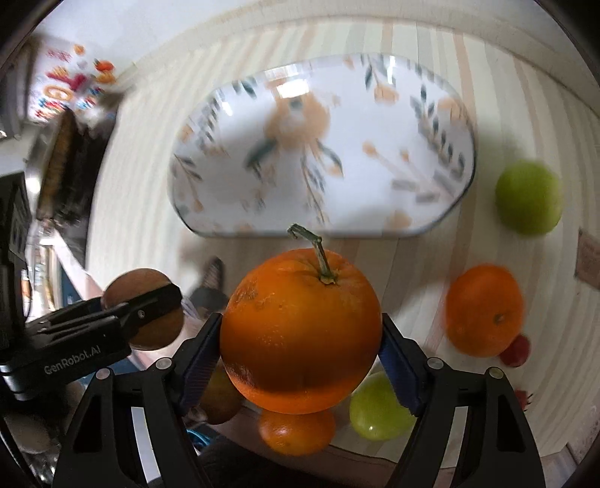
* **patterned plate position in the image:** (323, 149)
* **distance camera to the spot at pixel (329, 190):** 0.161m
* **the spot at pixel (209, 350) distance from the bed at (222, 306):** Not found
